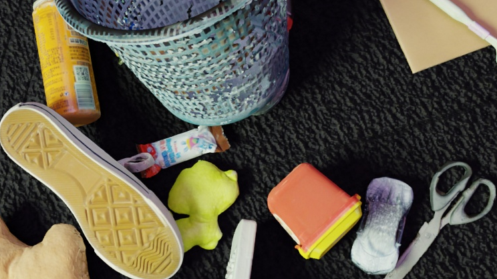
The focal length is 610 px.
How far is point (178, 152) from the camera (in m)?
0.68
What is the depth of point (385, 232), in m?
0.63
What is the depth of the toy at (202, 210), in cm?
67.5
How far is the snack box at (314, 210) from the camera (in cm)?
63.5
